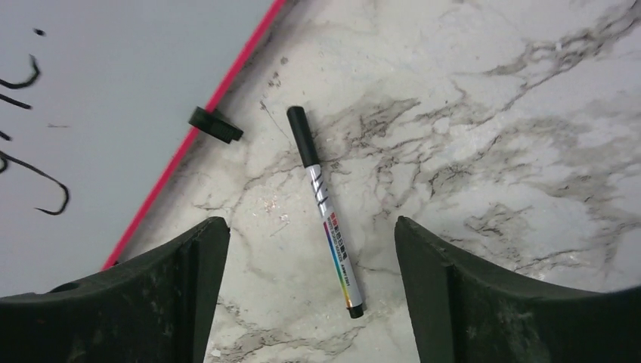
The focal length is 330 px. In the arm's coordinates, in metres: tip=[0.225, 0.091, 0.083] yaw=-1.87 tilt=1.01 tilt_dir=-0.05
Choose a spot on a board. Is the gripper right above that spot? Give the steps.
Board: at (114, 64)
Going straight down, the gripper lands at: (354, 221)
Error right in the image ≈ -0.122 m
Error up in the image ≈ 0.094 m
Image right, in the arm's axes = (cos(yaw), sin(yaw)) = (cos(-1.87), sin(-1.87)) = (-0.295, -0.956)
Image up, in the arm's axes = (-sin(yaw), cos(yaw)) = (0.956, -0.295)
Move = error right · image right + error up · image up = -0.122 · (-0.295, -0.956) + 0.094 · (0.956, -0.295) = (0.126, 0.089) m
Goal = tip + move = (0.225, 0.091) + (0.126, 0.089) = (0.351, 0.180) m
Distance to move = √(0.126² + 0.089²) = 0.154 m
Lined up (within 0.02 m)? 0.154 ≥ 0.02, so no
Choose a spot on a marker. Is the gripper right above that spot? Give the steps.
Marker: at (297, 117)
Going straight down, the gripper lands at: (354, 221)
Error right in the image ≈ -0.033 m
Error up in the image ≈ 0.069 m
Image right, in the arm's axes = (cos(yaw), sin(yaw)) = (cos(-1.87), sin(-1.87)) = (-0.295, -0.956)
Image up, in the arm's axes = (-sin(yaw), cos(yaw)) = (0.956, -0.295)
Move = error right · image right + error up · image up = -0.033 · (-0.295, -0.956) + 0.069 · (0.956, -0.295) = (0.076, 0.011) m
Goal = tip + move = (0.225, 0.091) + (0.076, 0.011) = (0.301, 0.102) m
Distance to move = √(0.076² + 0.011²) = 0.077 m
Lined up (within 0.02 m)? 0.077 ≥ 0.02, so no
